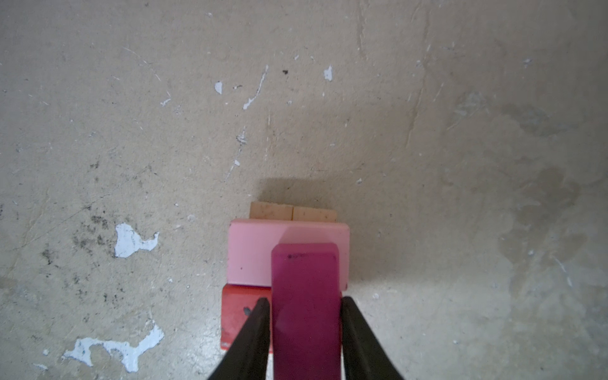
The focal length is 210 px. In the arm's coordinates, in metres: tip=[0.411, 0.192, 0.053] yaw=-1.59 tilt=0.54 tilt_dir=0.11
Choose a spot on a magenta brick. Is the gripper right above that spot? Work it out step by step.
Magenta brick: at (306, 279)
Going straight down, the gripper lands at: (301, 310)
Error right in the picture: about 0.003 m
Error up in the picture: about 0.016 m
Picture right, in the arm's axes = (cos(yaw), sin(yaw)) = (cos(-1.59), sin(-1.59)) = (-0.019, -1.000)
Picture up, in the arm's axes = (-sin(yaw), cos(yaw)) = (1.000, -0.019)
Move = error right * picture right + error up * picture up = 0.003 * (-0.019, -1.000) + 0.016 * (1.000, -0.019) = (0.016, -0.003) m
Goal = tip + move = (0.411, 0.192) + (0.016, -0.003) = (0.427, 0.189) m
Length of the move = sqrt(0.016^2 + (-0.003)^2) = 0.016 m
Lined up (within 0.02 m)? 0.016 < 0.02, so yes
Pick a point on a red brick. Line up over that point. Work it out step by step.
Red brick: at (240, 312)
Going straight down, the gripper lands at: (301, 310)
Error right in the picture: about -0.032 m
Error up in the picture: about -0.007 m
Picture right, in the arm's axes = (cos(yaw), sin(yaw)) = (cos(-1.59), sin(-1.59)) = (-0.019, -1.000)
Picture up, in the arm's axes = (-sin(yaw), cos(yaw)) = (1.000, -0.019)
Move = error right * picture right + error up * picture up = -0.032 * (-0.019, -1.000) + (-0.007) * (1.000, -0.019) = (-0.006, 0.032) m
Goal = tip + move = (0.411, 0.192) + (-0.006, 0.032) = (0.405, 0.224) m
Length of the move = sqrt((-0.006)^2 + 0.032^2) = 0.033 m
Lined up before moving (within 0.02 m)? 0.033 >= 0.02, so no
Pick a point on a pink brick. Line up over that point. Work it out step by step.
Pink brick: at (253, 253)
Going straight down, the gripper lands at: (301, 310)
Error right in the picture: about -0.024 m
Error up in the picture: about 0.022 m
Picture right, in the arm's axes = (cos(yaw), sin(yaw)) = (cos(-1.59), sin(-1.59)) = (-0.019, -1.000)
Picture up, in the arm's axes = (-sin(yaw), cos(yaw)) = (1.000, -0.019)
Move = error right * picture right + error up * picture up = -0.024 * (-0.019, -1.000) + 0.022 * (1.000, -0.019) = (0.022, 0.024) m
Goal = tip + move = (0.411, 0.192) + (0.022, 0.024) = (0.433, 0.216) m
Length of the move = sqrt(0.022^2 + 0.024^2) = 0.033 m
Lined up before moving (within 0.02 m)? 0.033 >= 0.02, so no
